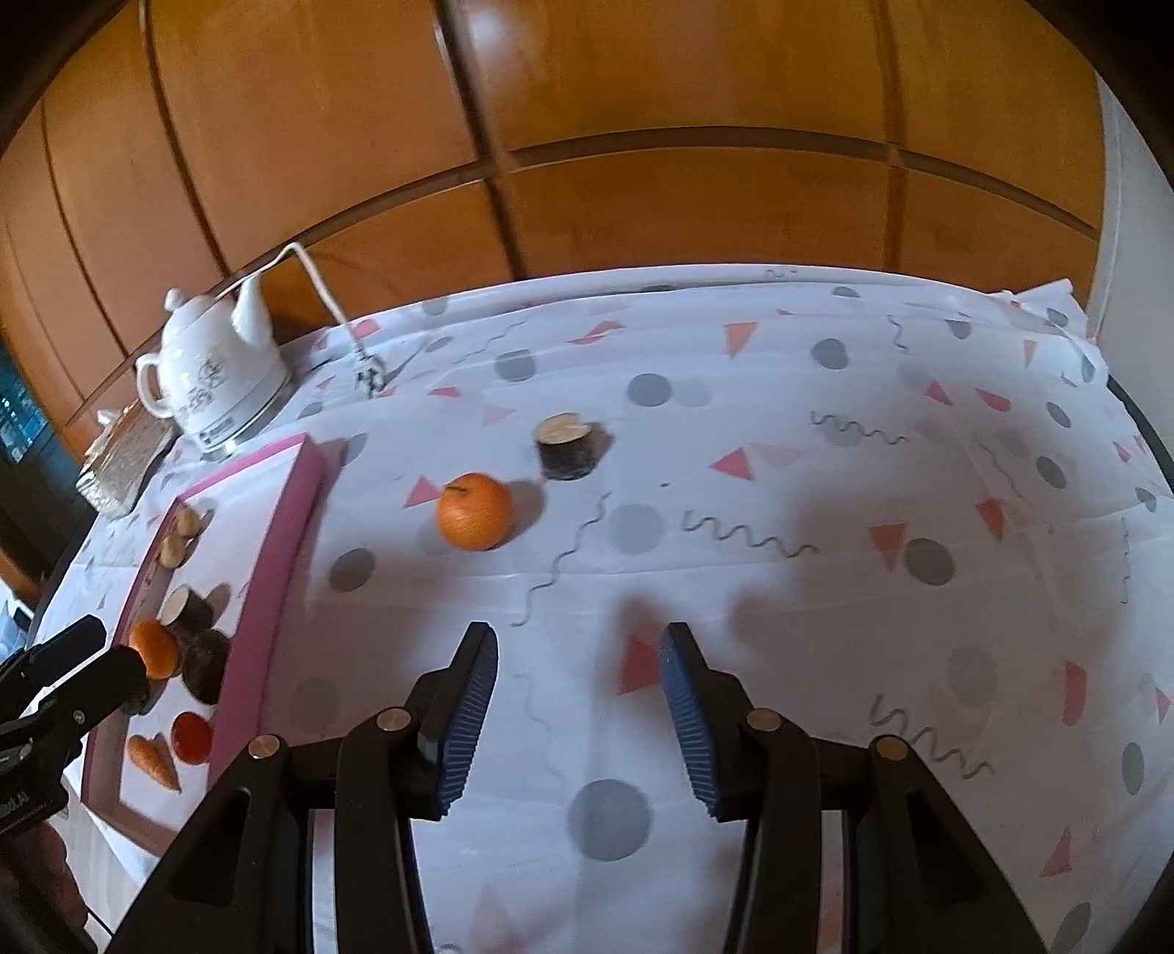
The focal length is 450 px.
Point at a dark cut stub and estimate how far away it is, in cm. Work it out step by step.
Position in the image: (566, 445)
Opposite edges: (564, 413), (581, 476)
Size in pixels = sqrt((581 - 564)^2 + (476 - 413)^2) = 65 px
Physical size ≈ 3.8 cm
Distance = focal length * physical size / size in pixels = 450 * 3.8 / 65 = 26.3 cm
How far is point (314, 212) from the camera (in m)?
0.34
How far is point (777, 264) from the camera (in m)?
0.36
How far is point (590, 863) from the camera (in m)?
0.12
